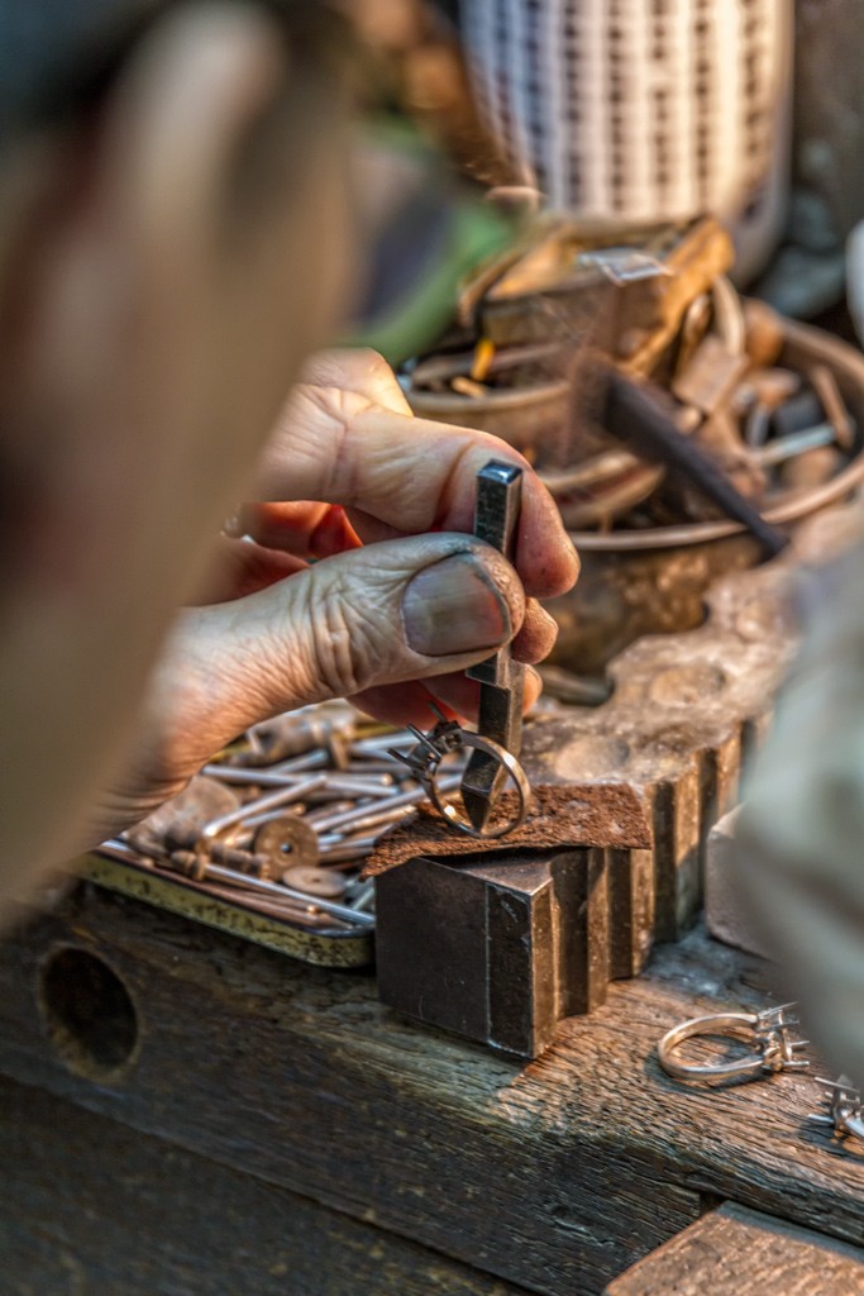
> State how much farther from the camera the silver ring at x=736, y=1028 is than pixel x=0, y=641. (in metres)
My estimate is 0.189 m.
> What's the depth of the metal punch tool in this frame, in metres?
The camera is 0.408 m from the metal punch tool.
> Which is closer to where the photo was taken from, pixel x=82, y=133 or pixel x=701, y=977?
Looks like pixel x=82, y=133.
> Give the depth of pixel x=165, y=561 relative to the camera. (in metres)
I'd say 0.239 m.
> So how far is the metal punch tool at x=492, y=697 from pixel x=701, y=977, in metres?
approx 0.068 m
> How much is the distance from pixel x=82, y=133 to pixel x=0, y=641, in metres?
Somewhere around 0.047 m.
